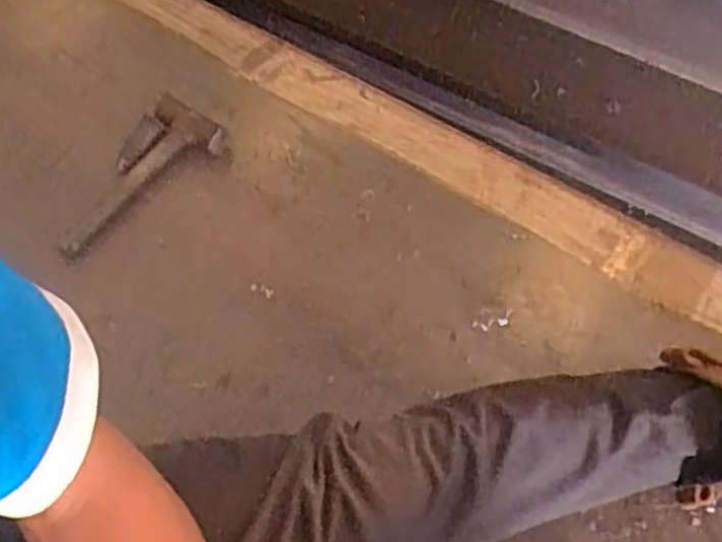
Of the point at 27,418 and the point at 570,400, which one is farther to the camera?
the point at 570,400

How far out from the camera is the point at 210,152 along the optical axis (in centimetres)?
87.3

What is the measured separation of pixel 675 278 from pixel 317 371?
0.379m

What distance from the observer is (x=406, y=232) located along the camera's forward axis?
2.730 feet

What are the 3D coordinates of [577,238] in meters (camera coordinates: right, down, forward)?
(0.230, -0.035, 0.823)

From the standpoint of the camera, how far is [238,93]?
0.912 meters

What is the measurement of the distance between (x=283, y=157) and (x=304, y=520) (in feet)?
1.610

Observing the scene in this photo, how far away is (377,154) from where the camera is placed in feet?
2.901

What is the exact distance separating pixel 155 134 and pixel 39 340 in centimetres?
56.2

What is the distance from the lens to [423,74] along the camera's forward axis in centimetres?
149.2

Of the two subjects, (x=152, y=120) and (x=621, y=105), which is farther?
(x=621, y=105)

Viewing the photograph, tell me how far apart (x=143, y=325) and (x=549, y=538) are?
17.18 inches

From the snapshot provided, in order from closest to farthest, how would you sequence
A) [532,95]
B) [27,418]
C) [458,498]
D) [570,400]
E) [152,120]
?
[27,418], [458,498], [570,400], [152,120], [532,95]

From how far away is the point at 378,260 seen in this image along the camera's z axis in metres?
0.814

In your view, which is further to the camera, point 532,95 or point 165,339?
point 532,95

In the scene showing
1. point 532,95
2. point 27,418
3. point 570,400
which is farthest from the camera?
point 532,95

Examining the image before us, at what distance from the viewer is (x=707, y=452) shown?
0.566m

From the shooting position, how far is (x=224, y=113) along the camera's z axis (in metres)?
0.892

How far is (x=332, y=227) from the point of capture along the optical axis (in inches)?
33.05

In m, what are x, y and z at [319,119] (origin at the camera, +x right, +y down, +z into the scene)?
(-0.048, -0.177, 0.905)

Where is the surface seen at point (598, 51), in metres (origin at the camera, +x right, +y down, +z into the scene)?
(0.432, -0.399, 1.410)

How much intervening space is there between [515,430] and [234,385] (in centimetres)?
31.5

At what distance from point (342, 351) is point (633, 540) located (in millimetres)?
311
